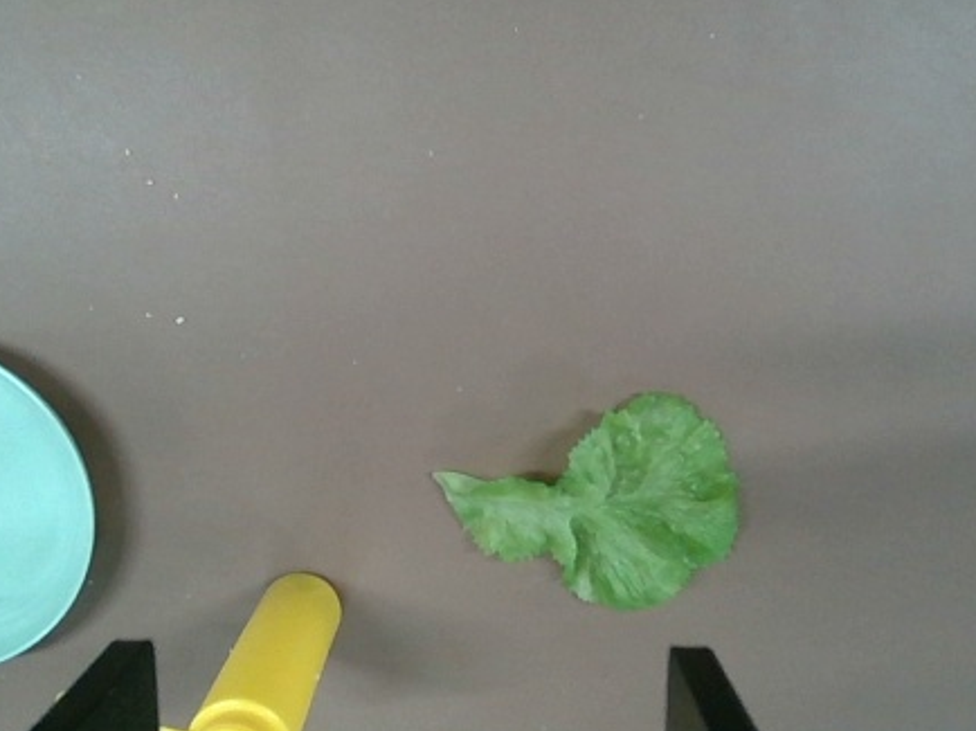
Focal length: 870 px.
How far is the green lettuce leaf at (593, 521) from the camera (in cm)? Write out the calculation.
Physical size ~ 14.1 cm
Endpoints: (499, 557), (730, 469)
Size in pixels = sqrt((730 - 499)**2 + (557 - 469)**2) = 247 px
Depth = focal length * physical size / size in pixels = 870 * 14.1 / 247 = 49.7 cm
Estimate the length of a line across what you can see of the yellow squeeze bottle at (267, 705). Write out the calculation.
Physical size ~ 4.6 cm
Endpoints: (221, 673), (300, 729)
Size in pixels = sqrt((300 - 221)**2 + (729 - 673)**2) = 97 px
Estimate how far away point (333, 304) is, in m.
0.486
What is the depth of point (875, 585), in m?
0.509
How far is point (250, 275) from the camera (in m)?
0.484
